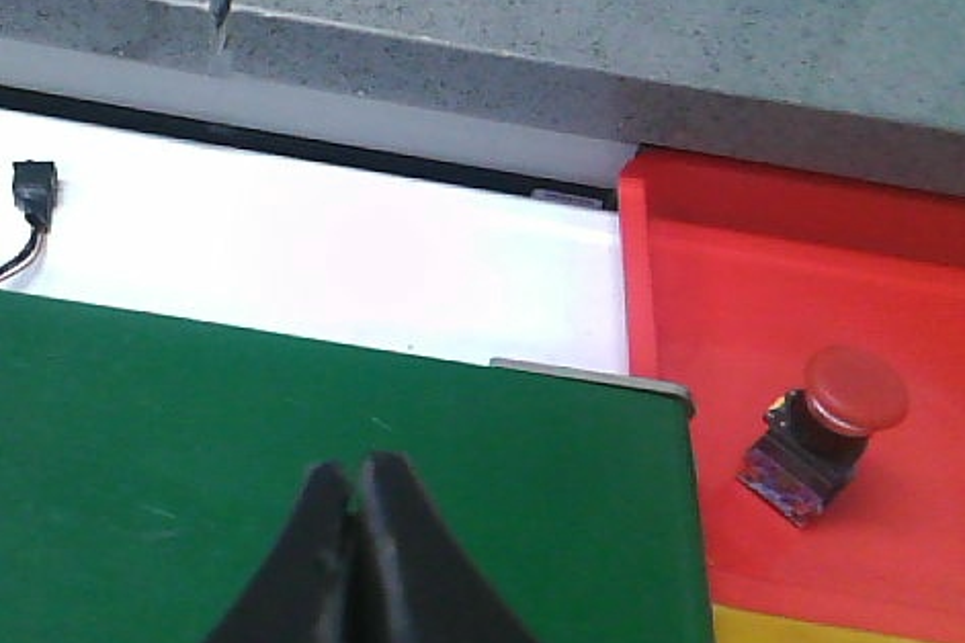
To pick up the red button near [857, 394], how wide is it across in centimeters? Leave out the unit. 3.7
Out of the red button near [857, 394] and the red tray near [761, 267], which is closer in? red button
